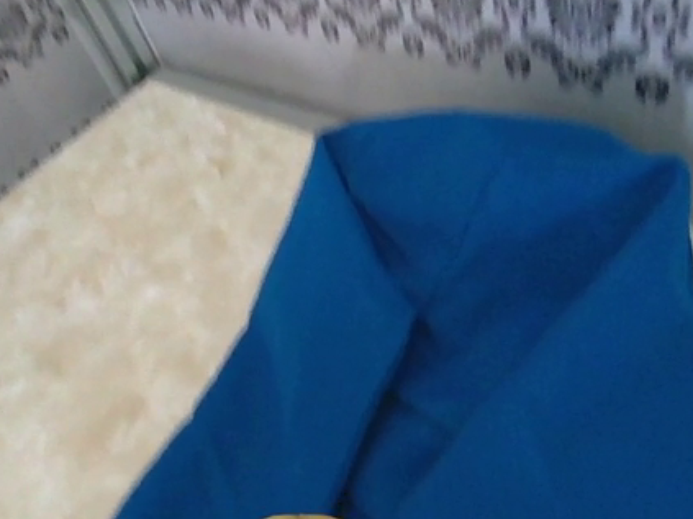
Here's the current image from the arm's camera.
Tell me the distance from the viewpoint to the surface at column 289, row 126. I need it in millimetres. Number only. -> 397
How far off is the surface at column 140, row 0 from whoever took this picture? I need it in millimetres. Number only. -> 497
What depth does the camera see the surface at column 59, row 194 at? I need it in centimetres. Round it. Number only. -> 42
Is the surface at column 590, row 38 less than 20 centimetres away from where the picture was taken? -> no
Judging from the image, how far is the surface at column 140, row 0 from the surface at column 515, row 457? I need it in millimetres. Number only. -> 456
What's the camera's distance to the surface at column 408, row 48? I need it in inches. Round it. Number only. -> 13
